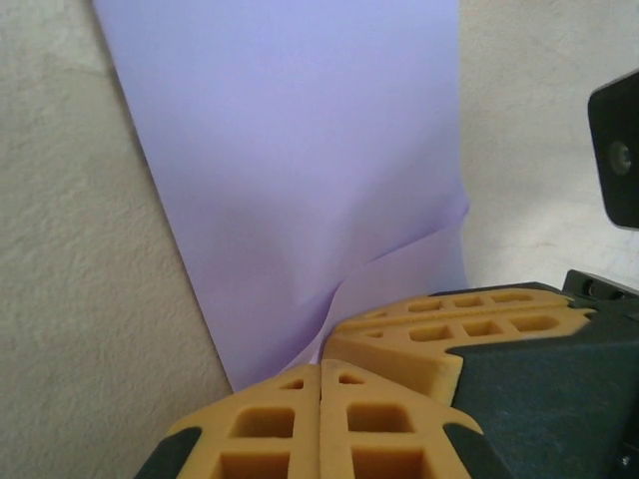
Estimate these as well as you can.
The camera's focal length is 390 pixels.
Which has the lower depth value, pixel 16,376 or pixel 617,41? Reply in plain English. Pixel 16,376 is nearer the lens.
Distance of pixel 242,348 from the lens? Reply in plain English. 3.6 in from the camera.
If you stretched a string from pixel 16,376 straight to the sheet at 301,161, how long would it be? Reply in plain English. Looks like 2.6 in.
